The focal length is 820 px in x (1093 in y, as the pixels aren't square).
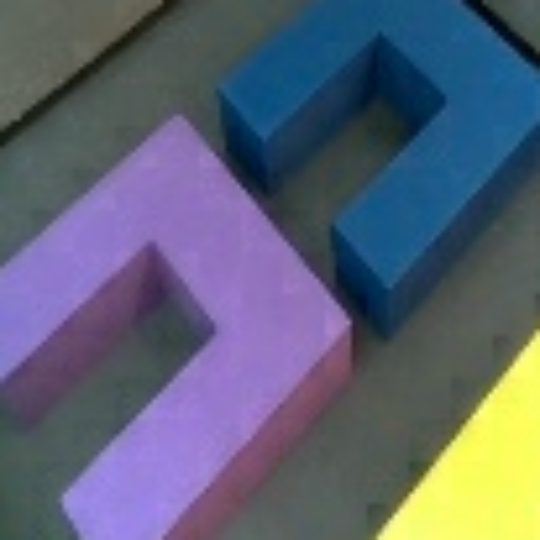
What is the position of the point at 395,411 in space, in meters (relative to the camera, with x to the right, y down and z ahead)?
(0.047, 0.039, 0.303)

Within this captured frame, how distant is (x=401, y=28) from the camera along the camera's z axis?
0.34 m

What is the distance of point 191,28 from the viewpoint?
388 mm

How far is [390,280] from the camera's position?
0.29m

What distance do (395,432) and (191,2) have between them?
19.0 cm

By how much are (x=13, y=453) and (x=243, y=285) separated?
0.314ft

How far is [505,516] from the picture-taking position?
0.809ft

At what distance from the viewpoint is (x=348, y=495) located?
29.3 cm

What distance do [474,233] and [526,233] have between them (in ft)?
0.08

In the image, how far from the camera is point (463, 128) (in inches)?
12.35

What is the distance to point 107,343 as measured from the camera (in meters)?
0.32

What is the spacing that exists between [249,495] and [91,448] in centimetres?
5.9

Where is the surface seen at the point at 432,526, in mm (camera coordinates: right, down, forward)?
(49, 57, 248)

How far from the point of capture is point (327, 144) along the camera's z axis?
35.4 centimetres

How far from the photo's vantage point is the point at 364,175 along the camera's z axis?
0.35 metres

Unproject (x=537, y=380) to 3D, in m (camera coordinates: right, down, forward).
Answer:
(0.087, 0.027, 0.263)
